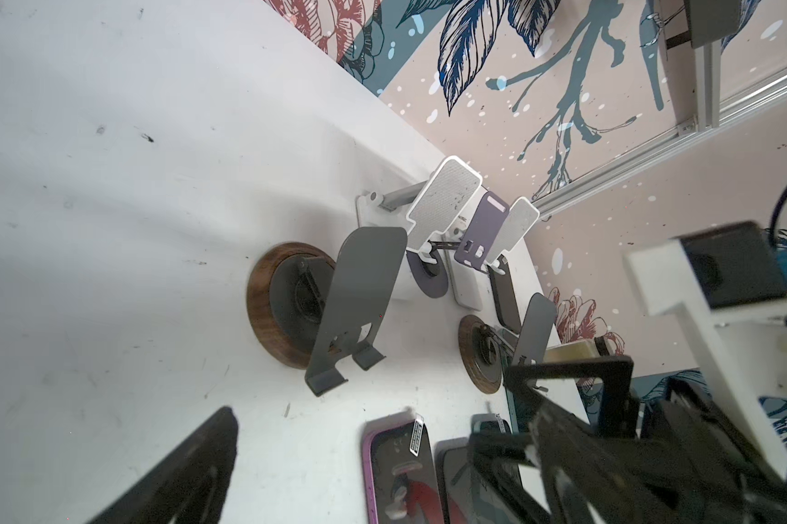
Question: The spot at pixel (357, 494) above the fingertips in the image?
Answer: no

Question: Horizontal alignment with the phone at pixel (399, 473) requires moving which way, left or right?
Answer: right

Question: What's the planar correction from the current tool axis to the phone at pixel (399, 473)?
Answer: 1.2 cm to the right, 16.7 cm down

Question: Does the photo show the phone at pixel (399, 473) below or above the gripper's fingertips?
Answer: below

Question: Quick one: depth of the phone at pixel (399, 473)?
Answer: about 23.7 cm

